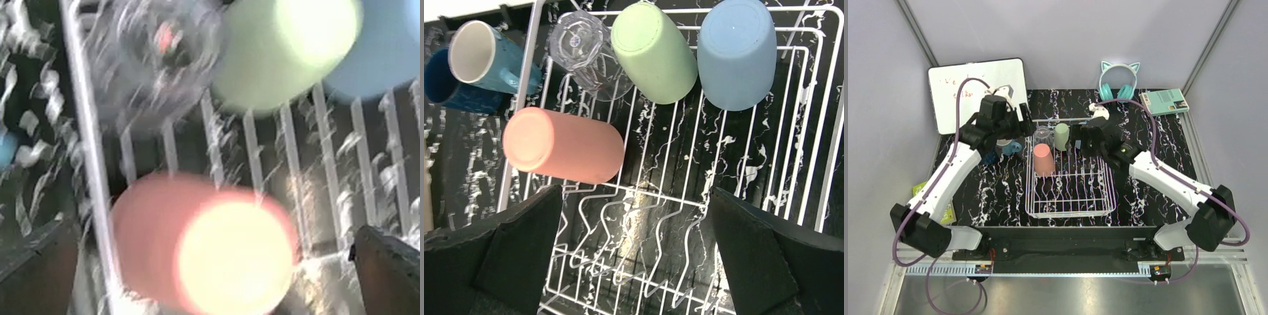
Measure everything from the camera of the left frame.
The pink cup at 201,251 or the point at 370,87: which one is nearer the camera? The pink cup at 201,251
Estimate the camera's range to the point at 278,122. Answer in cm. 43 cm
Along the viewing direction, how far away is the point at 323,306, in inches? 17 in
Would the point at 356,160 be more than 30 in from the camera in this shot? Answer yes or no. No
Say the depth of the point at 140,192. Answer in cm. 35 cm
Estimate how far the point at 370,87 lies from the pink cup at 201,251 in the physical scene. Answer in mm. 210 mm
